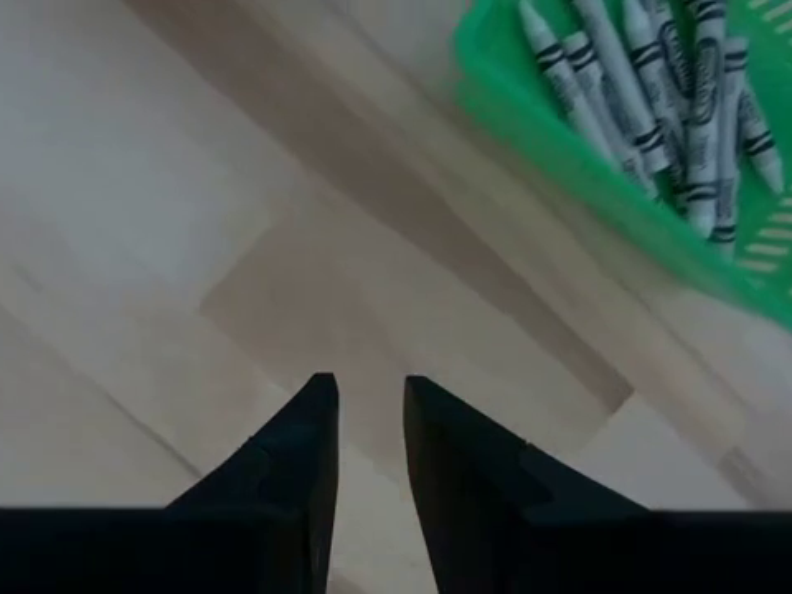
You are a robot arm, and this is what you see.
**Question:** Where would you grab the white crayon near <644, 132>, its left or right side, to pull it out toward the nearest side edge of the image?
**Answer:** right

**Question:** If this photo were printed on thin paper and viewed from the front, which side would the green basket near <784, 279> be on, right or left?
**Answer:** right

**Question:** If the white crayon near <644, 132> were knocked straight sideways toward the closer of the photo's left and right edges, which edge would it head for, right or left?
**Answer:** right

